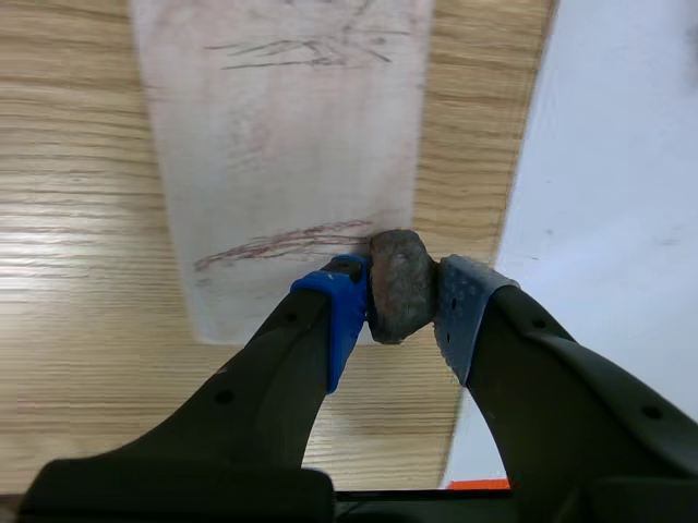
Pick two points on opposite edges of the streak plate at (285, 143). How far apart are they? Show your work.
True size ≈ 6.0 cm
Opposite edges: (160, 172), (414, 172)
Size in the image = 414 - 160 = 254 px
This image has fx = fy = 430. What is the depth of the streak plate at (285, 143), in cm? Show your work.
Distance = focal length × true size / size in the image = 430 × 6.0 / 254 = 10.2 cm
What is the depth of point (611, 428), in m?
0.073
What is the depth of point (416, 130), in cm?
9.9
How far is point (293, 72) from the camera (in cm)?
9.1
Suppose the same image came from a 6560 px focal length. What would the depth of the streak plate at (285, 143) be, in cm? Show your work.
Distance = focal length × true size / size in the image = 6560 × 6.0 / 254 = 155.0 cm
